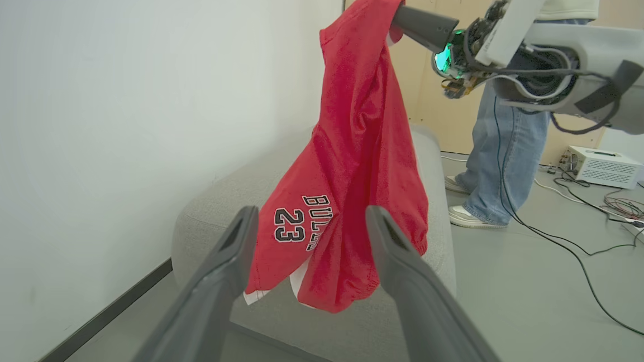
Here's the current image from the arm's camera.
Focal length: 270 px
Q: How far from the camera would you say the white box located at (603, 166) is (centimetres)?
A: 157.6 centimetres
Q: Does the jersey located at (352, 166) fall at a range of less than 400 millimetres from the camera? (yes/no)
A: Yes
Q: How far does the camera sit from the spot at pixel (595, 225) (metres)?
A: 1.197 metres
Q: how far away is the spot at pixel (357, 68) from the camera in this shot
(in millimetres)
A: 247 millimetres
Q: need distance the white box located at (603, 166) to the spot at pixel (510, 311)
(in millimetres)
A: 1468 millimetres
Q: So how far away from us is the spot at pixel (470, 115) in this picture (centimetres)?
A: 181.3 centimetres
